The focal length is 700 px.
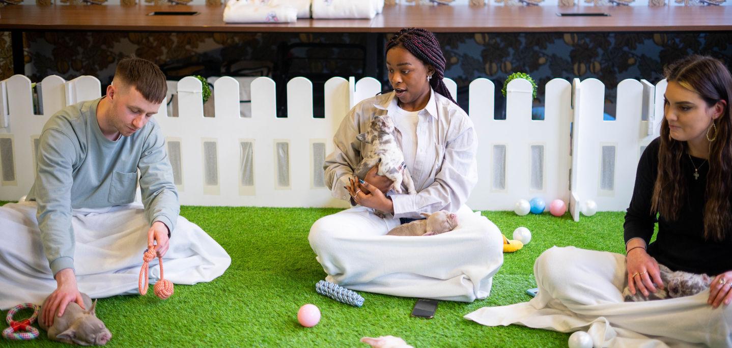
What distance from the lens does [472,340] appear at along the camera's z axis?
237 centimetres

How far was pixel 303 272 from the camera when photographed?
9.74 feet

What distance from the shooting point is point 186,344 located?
233cm

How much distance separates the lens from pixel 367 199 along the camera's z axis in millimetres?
2754

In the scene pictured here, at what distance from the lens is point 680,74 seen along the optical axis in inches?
84.4

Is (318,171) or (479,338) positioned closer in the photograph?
(479,338)

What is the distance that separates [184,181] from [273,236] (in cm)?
78

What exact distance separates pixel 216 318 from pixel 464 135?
3.97ft

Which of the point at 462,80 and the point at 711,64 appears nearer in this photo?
the point at 711,64

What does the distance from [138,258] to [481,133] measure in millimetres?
1918

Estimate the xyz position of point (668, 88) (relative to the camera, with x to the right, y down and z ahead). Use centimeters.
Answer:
(94, -27, 218)

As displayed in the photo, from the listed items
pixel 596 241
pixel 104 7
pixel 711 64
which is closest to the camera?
pixel 711 64

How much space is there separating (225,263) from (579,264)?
1.45 m

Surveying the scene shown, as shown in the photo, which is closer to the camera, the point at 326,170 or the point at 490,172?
the point at 326,170

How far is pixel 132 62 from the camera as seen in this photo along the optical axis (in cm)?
249

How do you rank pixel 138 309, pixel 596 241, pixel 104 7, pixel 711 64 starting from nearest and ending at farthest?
1. pixel 711 64
2. pixel 138 309
3. pixel 596 241
4. pixel 104 7

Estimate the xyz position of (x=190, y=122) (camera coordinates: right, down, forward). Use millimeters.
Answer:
(-962, -280, 3846)

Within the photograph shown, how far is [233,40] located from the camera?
18.9 ft

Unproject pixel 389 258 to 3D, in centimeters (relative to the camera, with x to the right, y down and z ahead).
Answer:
(9, 32, 268)

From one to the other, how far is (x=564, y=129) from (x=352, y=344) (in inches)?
77.5

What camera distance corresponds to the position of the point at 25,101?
3.85m

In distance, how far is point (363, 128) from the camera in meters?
2.92

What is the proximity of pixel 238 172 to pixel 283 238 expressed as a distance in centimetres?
67
